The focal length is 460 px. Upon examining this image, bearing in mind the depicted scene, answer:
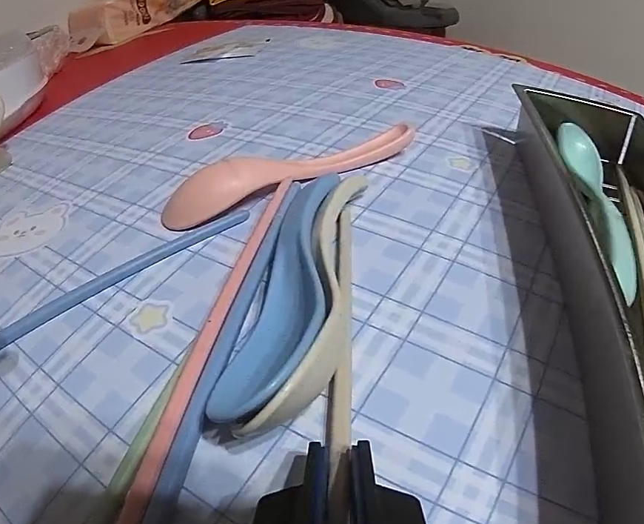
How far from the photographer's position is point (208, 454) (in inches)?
5.12

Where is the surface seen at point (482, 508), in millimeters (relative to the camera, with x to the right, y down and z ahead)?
(47, 69, 112)

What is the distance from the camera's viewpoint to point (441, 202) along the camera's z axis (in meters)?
0.228

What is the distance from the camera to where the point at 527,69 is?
437 millimetres

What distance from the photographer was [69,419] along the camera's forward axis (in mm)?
140

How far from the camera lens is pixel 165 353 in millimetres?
162

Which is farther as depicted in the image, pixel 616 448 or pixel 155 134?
pixel 155 134

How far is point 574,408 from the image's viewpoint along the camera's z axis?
5.30 inches

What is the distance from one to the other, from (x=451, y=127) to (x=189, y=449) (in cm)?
26.5

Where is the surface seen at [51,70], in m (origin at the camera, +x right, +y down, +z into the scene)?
(-0.386, -0.294, 0.535)

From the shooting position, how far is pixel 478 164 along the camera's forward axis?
261mm

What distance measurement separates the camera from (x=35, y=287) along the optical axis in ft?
0.648

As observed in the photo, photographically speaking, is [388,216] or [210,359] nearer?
[210,359]

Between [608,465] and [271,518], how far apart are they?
9.9 centimetres

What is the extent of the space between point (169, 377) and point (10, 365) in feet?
0.264

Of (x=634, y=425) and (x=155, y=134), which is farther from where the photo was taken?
(x=155, y=134)

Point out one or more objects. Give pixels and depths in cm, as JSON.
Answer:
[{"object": "stacked spoons", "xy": [280, 320], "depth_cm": 15.5}, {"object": "beige chopstick", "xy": [342, 393], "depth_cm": 14.3}]
